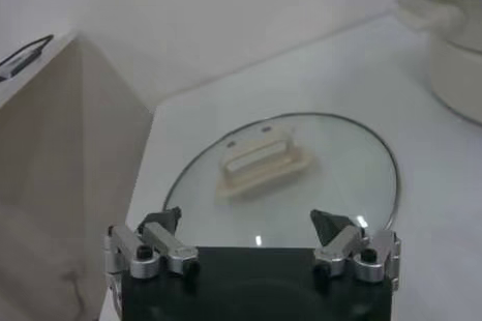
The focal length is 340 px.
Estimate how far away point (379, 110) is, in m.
0.44
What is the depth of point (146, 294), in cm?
13.9
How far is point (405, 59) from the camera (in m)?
0.51
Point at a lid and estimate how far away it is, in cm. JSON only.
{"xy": [300, 163], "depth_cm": 37.0}
